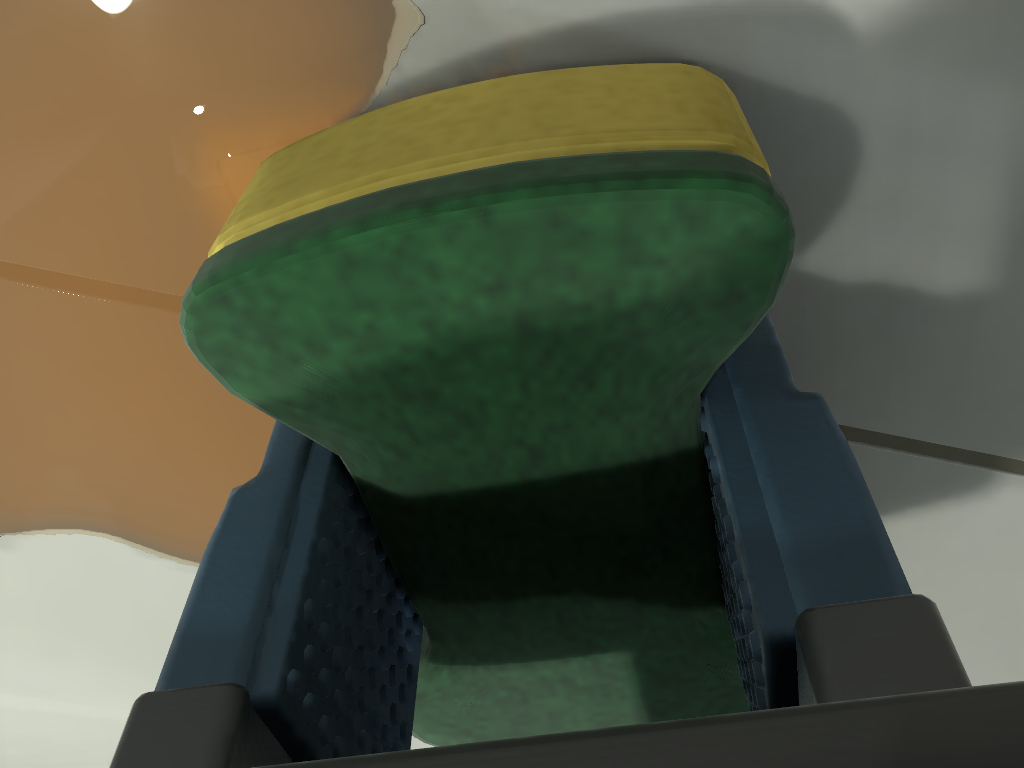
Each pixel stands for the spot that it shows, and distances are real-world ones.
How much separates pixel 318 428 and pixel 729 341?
4.7 centimetres

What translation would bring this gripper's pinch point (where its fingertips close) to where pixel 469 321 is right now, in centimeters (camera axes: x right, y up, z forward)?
(-0.9, 1.3, -4.1)

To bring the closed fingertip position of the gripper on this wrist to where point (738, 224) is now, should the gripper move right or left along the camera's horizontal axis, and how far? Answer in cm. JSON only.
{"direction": "right", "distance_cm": 1.7}

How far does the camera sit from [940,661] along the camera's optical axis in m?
0.07

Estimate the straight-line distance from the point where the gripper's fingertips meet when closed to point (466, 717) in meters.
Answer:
0.05

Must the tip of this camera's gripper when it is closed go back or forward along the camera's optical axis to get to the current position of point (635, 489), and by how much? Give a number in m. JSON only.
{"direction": "back", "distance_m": 0.026}

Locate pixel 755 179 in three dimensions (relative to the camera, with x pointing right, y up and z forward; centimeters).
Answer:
(2.3, 1.9, 8.2)

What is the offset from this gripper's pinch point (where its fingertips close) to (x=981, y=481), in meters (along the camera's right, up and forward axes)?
(0.075, -0.009, 0.019)

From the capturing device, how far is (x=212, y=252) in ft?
0.32

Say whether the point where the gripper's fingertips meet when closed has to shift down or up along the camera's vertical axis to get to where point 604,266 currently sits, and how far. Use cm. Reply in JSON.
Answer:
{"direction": "up", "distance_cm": 1.9}

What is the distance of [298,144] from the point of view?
108 millimetres

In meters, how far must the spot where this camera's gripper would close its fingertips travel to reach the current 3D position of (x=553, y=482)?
0.03

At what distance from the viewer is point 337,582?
0.331 ft

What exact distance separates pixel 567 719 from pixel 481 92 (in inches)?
3.67

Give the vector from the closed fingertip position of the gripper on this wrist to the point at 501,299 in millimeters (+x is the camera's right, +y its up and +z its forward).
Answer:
(-6, 16, -42)

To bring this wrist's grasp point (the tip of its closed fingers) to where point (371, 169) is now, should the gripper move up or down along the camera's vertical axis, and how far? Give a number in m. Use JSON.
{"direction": "up", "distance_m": 0.030}

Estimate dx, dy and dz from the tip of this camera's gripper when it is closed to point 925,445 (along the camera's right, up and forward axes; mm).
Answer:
(63, -3, 15)

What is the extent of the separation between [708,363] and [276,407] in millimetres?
48

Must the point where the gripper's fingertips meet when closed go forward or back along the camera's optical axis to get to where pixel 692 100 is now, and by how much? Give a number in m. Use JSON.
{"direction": "back", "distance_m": 0.036}

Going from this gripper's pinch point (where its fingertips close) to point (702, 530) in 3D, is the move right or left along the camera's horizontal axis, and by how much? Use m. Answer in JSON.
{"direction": "right", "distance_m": 0.020}
